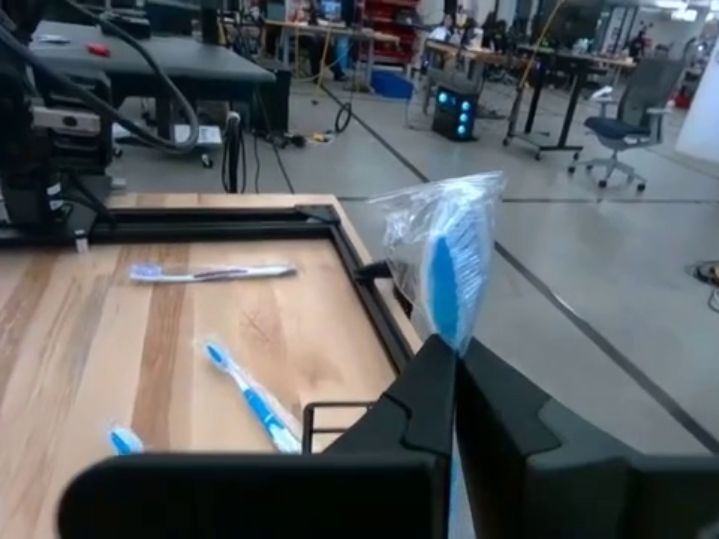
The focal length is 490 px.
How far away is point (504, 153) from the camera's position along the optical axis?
4598 millimetres

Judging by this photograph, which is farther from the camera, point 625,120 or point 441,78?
point 441,78

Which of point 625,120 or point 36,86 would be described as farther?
point 625,120

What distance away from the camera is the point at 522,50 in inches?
171.82

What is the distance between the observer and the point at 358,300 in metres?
0.582

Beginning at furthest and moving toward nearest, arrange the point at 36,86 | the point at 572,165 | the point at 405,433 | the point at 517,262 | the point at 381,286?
the point at 572,165
the point at 517,262
the point at 381,286
the point at 36,86
the point at 405,433

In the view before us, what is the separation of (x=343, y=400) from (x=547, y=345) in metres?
1.743

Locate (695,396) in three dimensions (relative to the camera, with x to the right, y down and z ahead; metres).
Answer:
(1.307, 0.493, 1.759)

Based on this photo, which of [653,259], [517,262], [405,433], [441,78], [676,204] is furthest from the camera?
[441,78]

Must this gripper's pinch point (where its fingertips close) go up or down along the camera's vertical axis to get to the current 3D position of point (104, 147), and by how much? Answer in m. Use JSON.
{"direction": "up", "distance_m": 0.094}

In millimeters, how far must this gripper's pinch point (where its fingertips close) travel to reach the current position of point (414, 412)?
41

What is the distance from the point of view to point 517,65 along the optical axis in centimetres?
447.7

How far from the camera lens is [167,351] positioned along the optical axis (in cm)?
47.6

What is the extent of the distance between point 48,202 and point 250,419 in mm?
400

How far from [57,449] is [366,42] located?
20.291ft

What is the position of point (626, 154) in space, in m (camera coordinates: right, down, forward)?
(2.936, -1.259, 5.058)

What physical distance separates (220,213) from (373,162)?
129.99 inches

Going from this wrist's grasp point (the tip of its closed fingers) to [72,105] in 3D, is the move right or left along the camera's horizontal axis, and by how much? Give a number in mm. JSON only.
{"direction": "left", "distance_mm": 187}

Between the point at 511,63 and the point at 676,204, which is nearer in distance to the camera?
the point at 676,204

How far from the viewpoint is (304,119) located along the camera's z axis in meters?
4.743

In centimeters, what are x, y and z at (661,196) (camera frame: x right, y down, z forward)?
(263.7, -63.6, 399.3)

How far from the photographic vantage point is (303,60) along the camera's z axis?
5.681m

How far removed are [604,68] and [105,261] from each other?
16.466 feet

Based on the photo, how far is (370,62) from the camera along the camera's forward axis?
5.785 metres

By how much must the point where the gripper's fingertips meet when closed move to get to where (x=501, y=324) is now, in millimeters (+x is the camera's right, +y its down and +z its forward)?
(603, 221, 1977)

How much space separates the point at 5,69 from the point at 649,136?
444.6 cm

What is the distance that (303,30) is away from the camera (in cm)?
533.6
